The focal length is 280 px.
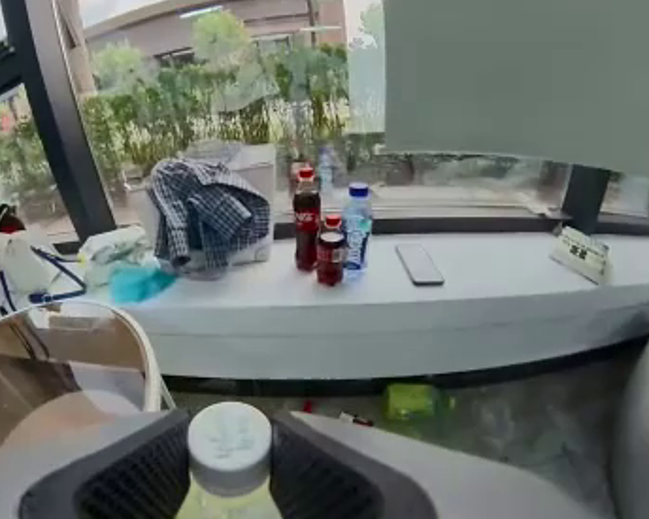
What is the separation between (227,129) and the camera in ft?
2.346

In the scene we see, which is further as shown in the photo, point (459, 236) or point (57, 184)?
point (459, 236)

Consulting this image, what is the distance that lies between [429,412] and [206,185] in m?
0.815

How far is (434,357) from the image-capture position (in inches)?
29.61

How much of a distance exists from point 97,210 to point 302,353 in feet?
2.477

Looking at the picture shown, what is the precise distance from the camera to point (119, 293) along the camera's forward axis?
55.2 cm

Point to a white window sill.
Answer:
(468, 293)

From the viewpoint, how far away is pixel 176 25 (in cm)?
51.5

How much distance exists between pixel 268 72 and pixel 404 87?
31.7cm

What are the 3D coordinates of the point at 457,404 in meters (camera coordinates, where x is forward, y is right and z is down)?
(0.819, 0.422, 0.422)

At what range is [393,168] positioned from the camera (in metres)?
0.883

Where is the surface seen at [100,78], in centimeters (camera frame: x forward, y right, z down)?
(54.0, -56.2, -51.9)

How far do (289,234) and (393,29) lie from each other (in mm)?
566

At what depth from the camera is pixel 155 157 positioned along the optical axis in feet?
2.359

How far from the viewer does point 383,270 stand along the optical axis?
0.714 meters

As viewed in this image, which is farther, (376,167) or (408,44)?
(376,167)

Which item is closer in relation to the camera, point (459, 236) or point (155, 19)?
point (155, 19)

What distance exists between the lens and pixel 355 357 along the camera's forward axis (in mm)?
714
